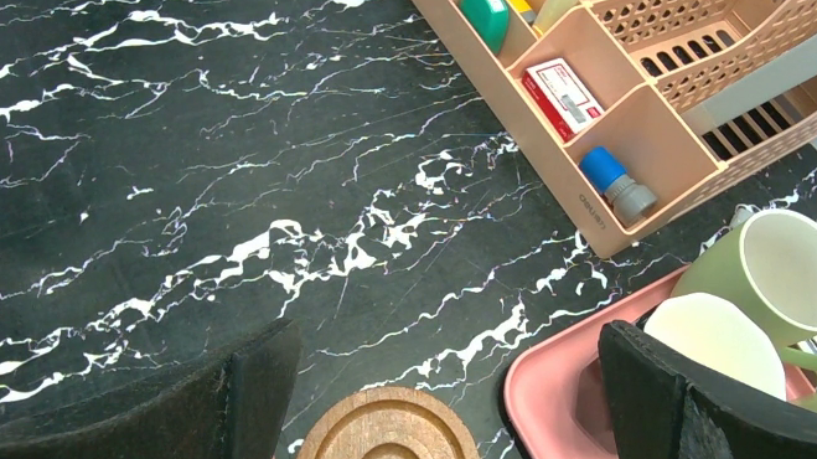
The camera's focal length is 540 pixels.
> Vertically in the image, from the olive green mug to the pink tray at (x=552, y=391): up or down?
Down.
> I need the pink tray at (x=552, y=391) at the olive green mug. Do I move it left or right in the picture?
Right.
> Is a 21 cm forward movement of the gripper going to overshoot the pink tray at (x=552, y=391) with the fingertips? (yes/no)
Yes.
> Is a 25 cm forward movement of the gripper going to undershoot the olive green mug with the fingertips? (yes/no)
No.
